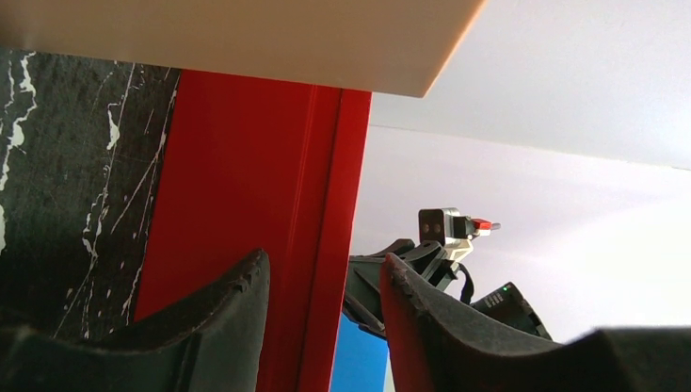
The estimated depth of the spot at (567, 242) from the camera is 85 centimetres.
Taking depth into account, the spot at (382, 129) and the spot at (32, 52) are 86 centimetres apart.
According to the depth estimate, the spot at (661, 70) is 60 centimetres from the camera.
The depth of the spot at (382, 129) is 93 centimetres.
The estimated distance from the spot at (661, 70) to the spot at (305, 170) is 66 centimetres.
